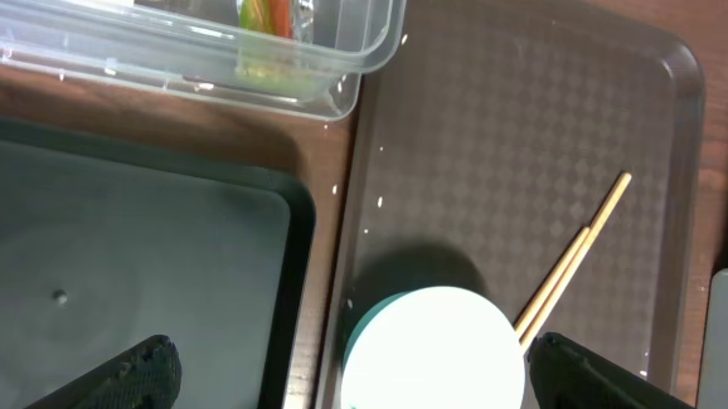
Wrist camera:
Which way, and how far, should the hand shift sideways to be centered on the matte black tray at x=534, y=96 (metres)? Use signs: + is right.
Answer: 0.143
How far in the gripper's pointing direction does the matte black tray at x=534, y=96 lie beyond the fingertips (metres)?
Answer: 0.257
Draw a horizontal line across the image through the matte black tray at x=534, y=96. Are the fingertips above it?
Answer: no
